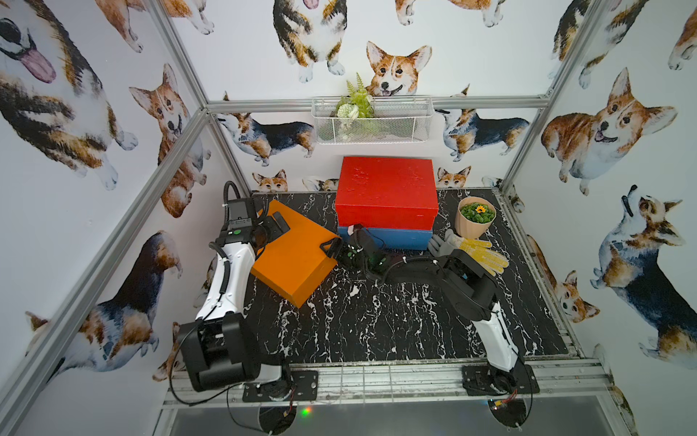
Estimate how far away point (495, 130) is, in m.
1.06
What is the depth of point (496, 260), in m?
1.00
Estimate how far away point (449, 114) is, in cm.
101.3
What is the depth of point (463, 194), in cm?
123.0
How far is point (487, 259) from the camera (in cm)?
100.3
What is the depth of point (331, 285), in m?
0.95
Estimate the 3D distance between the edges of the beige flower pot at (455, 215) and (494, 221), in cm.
13.6
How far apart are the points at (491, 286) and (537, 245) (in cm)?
65.3
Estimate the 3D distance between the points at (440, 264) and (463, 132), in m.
0.68
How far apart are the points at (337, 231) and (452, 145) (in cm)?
59.3
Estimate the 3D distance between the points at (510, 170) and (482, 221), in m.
0.36
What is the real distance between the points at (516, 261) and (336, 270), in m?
0.67
